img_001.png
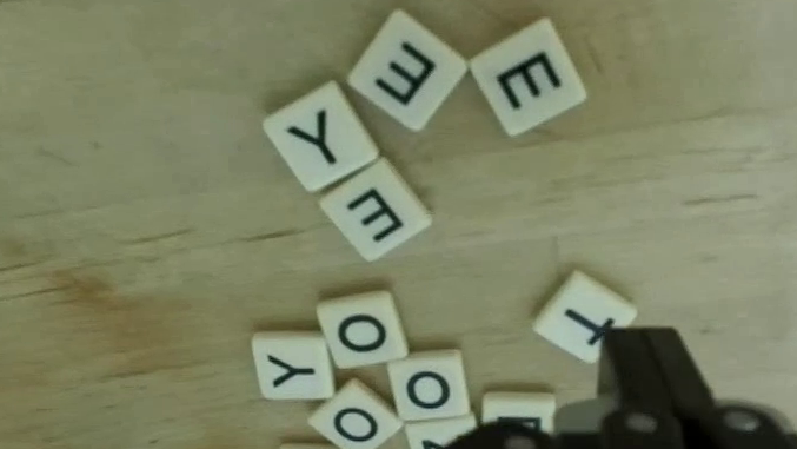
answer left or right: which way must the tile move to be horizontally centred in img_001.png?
left
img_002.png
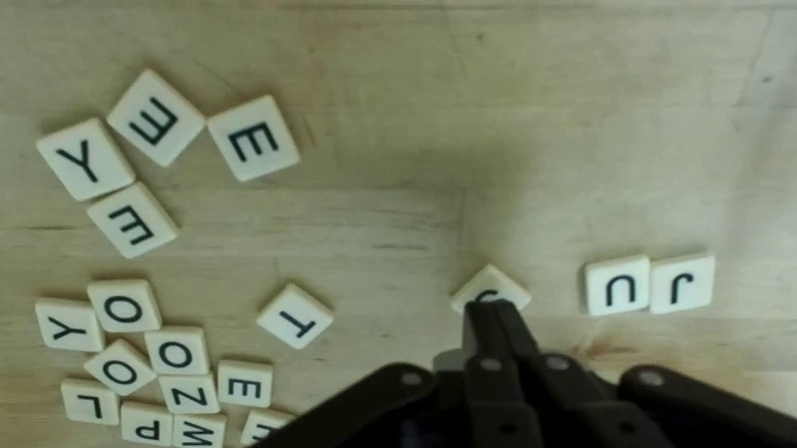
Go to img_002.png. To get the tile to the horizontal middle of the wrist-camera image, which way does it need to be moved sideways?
right
